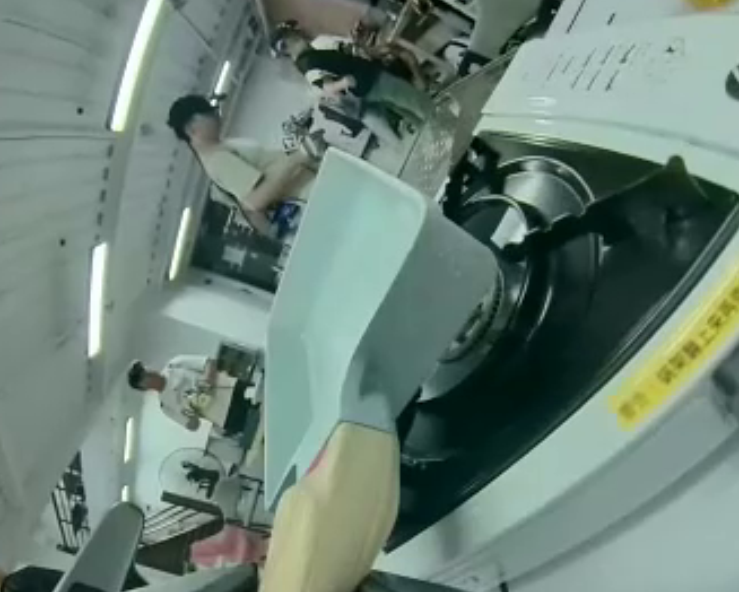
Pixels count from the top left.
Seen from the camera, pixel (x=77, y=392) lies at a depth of 3.37 m.
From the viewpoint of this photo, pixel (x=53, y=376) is 2.72 m away.
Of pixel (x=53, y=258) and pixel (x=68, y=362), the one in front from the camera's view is pixel (x=53, y=258).
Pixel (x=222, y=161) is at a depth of 1.58 m.
